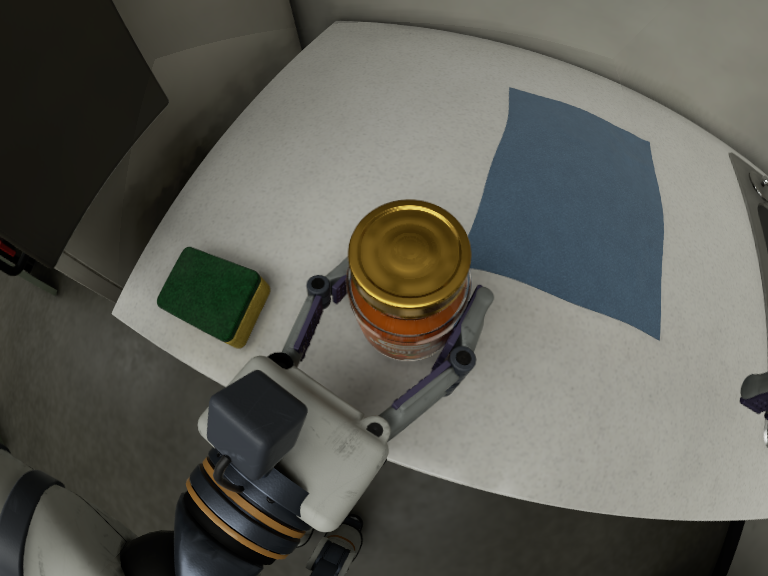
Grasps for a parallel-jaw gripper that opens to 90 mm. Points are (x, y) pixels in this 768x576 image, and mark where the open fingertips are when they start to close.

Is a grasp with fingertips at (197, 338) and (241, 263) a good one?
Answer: Yes

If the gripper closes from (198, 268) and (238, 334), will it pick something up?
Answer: No

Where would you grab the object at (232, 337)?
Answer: [[196, 341], [237, 258]]

